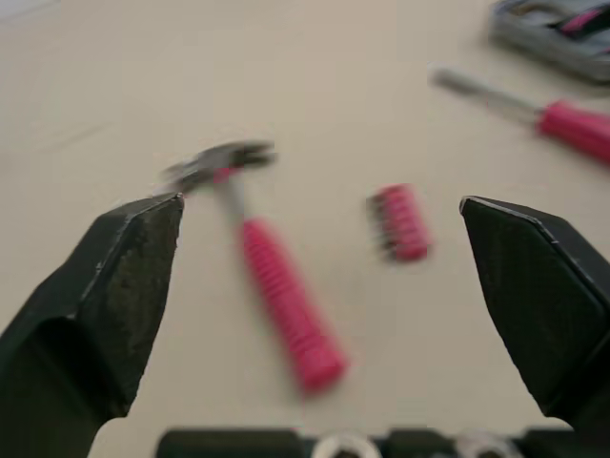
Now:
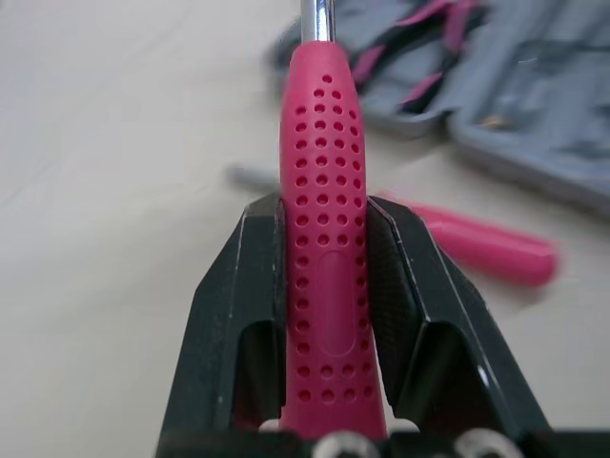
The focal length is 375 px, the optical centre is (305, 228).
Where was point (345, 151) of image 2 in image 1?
moved
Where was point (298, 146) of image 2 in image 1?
moved
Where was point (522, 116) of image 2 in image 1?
out of view
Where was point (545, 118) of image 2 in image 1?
out of view
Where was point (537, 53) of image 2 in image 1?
out of view
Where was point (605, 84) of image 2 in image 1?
out of view
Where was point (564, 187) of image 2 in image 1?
out of view
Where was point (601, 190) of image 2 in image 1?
out of view
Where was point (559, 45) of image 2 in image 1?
out of view
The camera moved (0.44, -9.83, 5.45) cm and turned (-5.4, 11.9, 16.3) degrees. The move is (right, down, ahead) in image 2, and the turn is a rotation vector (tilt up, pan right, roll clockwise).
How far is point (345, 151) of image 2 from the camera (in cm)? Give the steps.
Match in image 1: it moved, so can't triangulate
Depth ≈ 8.8 cm
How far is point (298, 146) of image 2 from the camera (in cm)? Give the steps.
Match in image 1: it moved, so can't triangulate
Depth ≈ 9.0 cm
